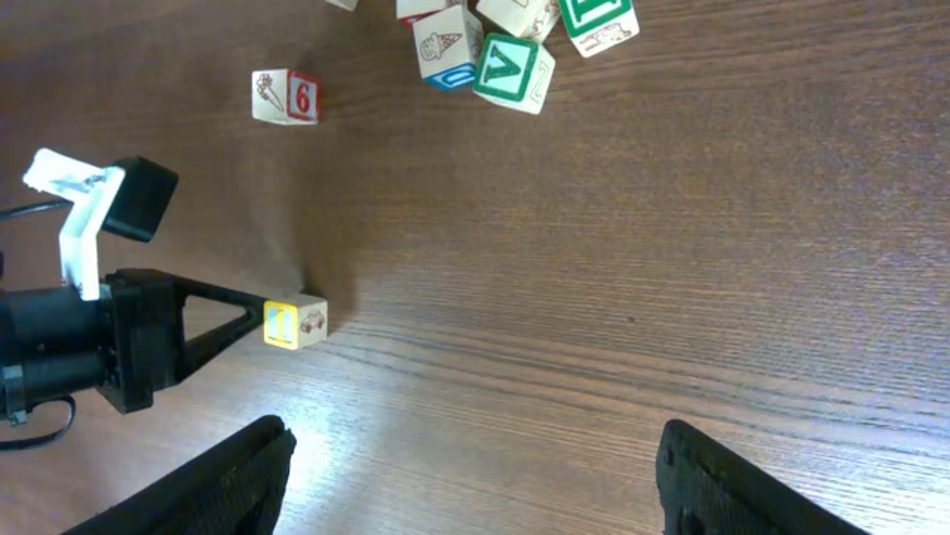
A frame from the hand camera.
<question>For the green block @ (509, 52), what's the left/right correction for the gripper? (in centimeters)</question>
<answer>Right by 1.8 centimeters.</answer>
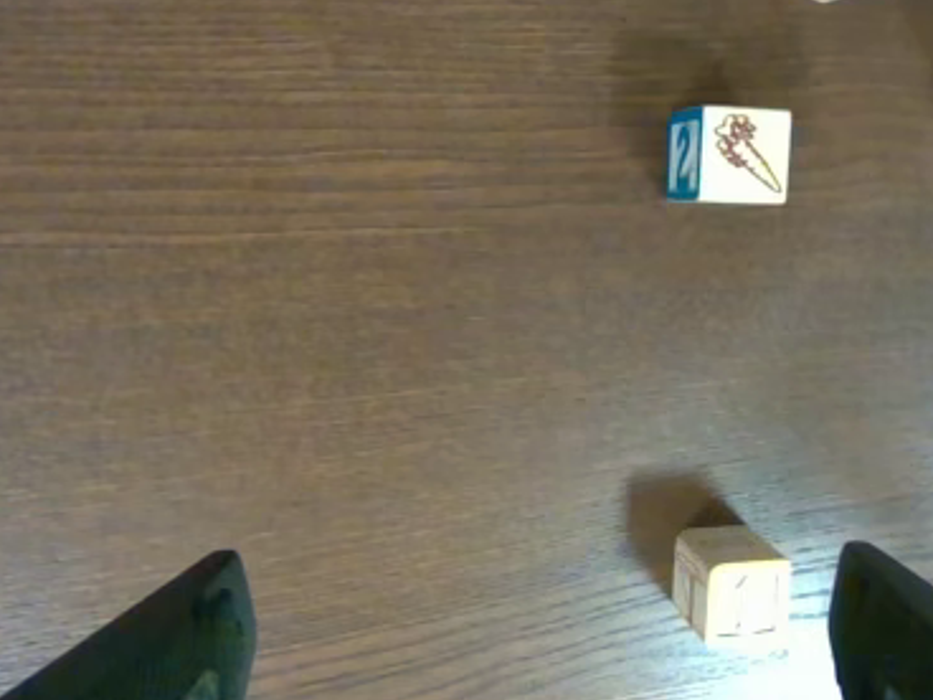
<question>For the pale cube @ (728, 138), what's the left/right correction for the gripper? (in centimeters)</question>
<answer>Right by 5.7 centimeters.</answer>
